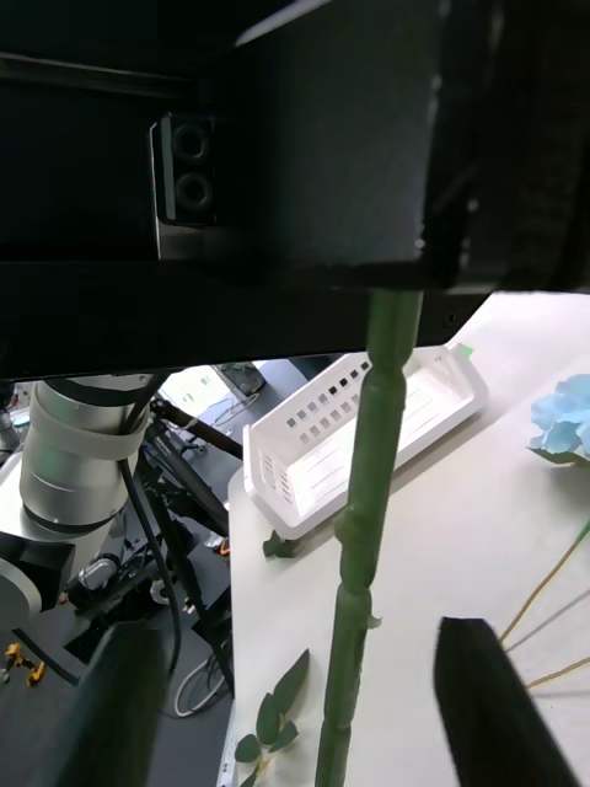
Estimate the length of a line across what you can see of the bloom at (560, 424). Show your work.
True size ≈ 6.1 cm
Opposite edges: (560, 383), (560, 453)
Size in pixels = 453 − 383 = 70 px
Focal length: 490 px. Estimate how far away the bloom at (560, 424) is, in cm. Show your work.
Depth = focal length × true size ÷ size in pixels = 490 × 6.1 ÷ 70 = 42.7 cm
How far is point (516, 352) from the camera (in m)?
0.76
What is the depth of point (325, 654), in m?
0.53
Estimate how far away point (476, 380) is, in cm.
66.4
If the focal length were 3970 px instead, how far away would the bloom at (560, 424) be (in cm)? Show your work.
Depth = focal length × true size ÷ size in pixels = 3970 × 6.1 ÷ 70 = 346.0 cm
